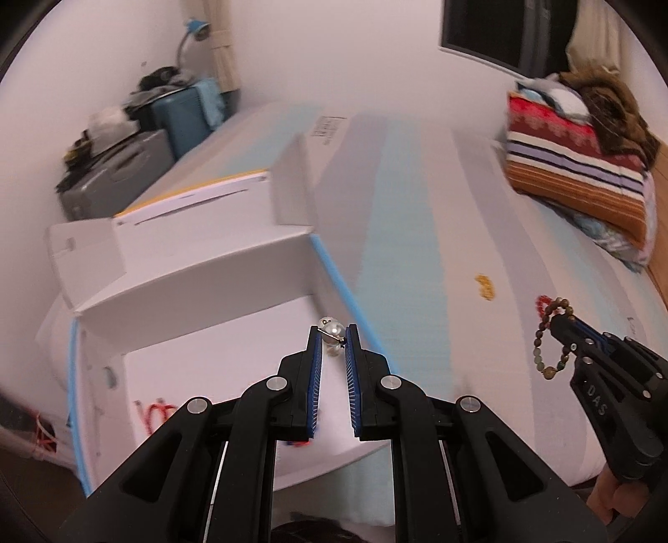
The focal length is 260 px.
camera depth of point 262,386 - 74 mm.
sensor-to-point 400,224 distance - 522 mm.
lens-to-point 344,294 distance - 244 mm.
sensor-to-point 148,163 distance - 681 mm.
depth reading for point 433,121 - 985 mm.
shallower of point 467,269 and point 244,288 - Point 244,288.
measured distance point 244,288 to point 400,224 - 352 mm.
